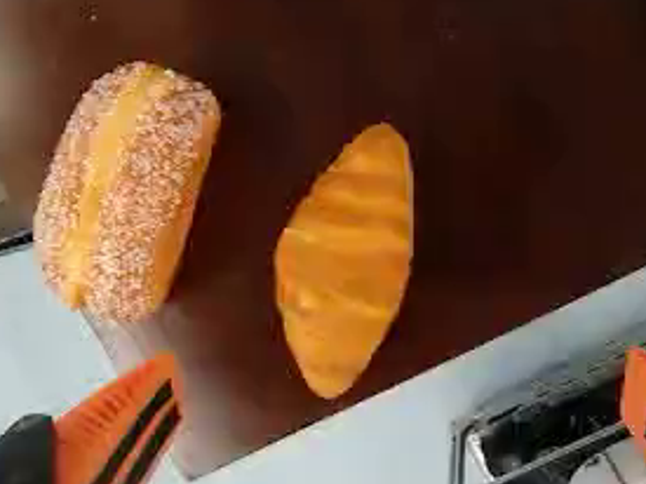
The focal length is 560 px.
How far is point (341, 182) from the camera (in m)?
0.266
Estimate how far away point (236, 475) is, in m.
1.189
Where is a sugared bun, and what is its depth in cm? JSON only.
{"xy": [116, 205], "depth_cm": 25.6}
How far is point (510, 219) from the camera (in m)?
0.292
